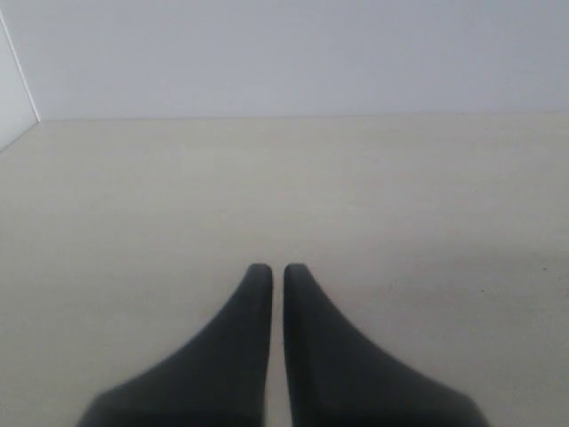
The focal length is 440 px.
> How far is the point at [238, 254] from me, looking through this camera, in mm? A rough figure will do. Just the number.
417
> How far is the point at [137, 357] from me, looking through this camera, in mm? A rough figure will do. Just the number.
327
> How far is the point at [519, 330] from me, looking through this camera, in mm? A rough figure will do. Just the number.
329
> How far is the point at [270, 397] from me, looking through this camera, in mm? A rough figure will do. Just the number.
299
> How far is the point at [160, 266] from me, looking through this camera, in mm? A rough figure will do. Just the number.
410
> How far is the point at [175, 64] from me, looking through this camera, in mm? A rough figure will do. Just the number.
653
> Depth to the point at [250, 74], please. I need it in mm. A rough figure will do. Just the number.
655
